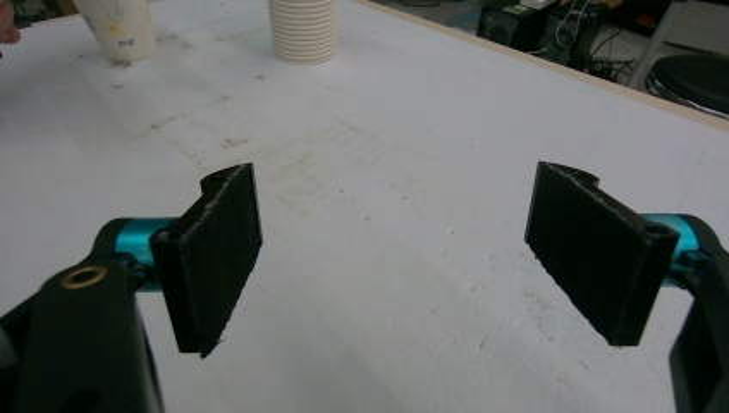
**Question:** Locate a single cup and estimate the distance from the camera (cm). Not visible? Then just say "N/A".
**Answer:** [116, 30], 37.6cm

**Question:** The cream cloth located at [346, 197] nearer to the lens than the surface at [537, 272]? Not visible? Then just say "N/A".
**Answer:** N/A

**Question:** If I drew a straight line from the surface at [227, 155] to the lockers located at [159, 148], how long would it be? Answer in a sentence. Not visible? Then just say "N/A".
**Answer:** N/A

